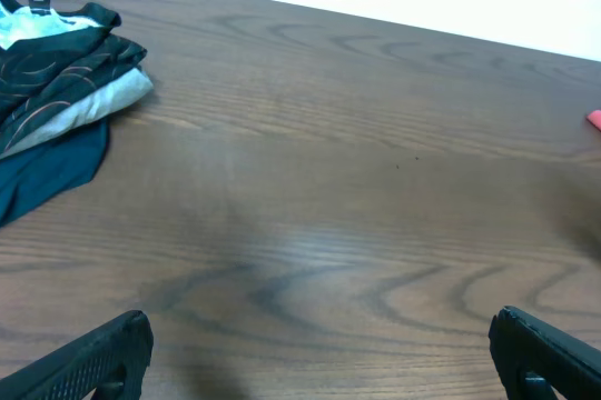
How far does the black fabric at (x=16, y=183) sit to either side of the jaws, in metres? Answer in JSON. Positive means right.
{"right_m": -0.276}
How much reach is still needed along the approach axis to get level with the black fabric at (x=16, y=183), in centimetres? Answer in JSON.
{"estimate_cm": 22.4}
